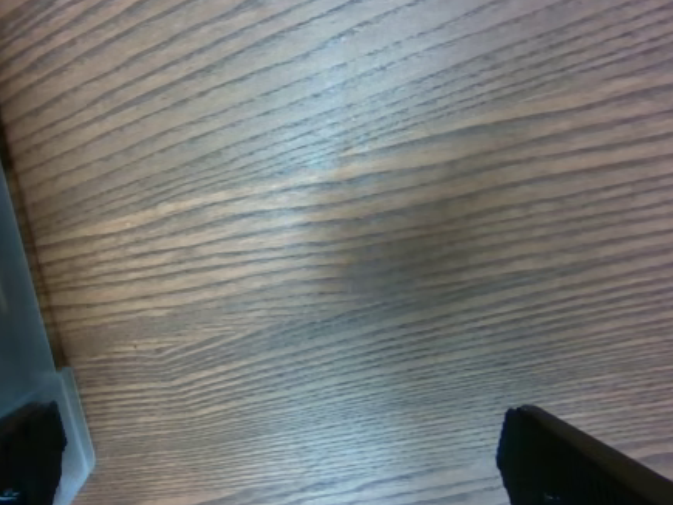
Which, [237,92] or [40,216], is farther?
[40,216]

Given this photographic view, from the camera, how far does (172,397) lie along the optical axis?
0.881 feet

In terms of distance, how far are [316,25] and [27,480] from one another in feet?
0.656

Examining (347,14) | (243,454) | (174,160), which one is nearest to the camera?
(347,14)

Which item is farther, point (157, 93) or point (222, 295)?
point (222, 295)

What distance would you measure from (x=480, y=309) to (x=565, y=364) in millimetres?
46

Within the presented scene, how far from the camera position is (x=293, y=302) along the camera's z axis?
0.249 metres

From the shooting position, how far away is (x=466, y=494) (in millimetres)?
264

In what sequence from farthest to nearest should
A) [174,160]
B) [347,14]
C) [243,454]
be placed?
[243,454] > [174,160] > [347,14]

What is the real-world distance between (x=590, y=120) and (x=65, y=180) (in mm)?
245

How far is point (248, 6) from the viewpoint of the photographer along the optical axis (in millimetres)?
218

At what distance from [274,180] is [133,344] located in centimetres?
12.0

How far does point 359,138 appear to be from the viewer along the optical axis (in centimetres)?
22.7

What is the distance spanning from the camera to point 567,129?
21.9cm

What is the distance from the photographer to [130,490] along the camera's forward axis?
28.7 centimetres

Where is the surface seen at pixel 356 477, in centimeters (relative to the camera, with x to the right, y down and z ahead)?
(1.0, 11.9, 26.8)

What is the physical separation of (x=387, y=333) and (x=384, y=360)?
0.045 ft

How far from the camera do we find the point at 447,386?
0.824ft

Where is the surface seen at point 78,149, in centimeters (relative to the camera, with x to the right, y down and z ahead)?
(-13.1, -5.2, 24.0)

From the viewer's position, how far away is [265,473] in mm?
274

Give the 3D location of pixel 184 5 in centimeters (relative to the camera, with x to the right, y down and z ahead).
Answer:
(-6.9, -11.2, 22.0)
